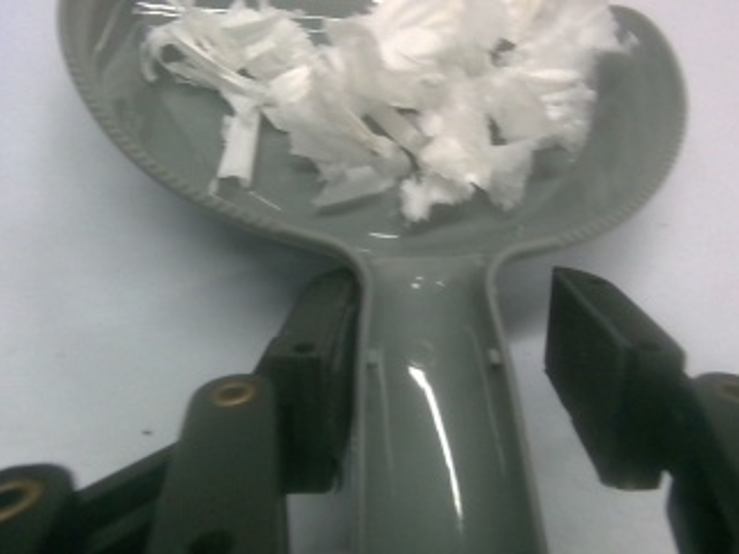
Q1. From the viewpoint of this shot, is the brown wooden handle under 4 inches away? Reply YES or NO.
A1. Brown wooden handle not visible.

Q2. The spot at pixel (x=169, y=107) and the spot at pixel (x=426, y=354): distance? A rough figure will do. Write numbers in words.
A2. Four inches.

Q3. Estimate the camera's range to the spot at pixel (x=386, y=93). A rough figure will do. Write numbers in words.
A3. Five inches.

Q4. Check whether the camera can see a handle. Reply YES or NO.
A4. YES.

